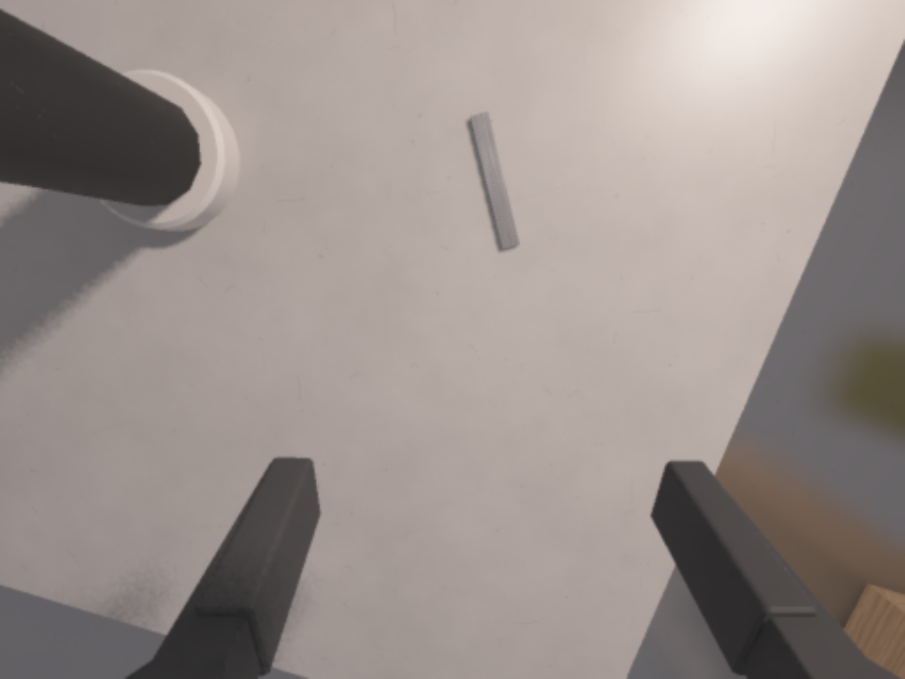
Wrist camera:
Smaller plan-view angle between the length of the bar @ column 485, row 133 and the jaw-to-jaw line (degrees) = 74
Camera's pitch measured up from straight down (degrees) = 9
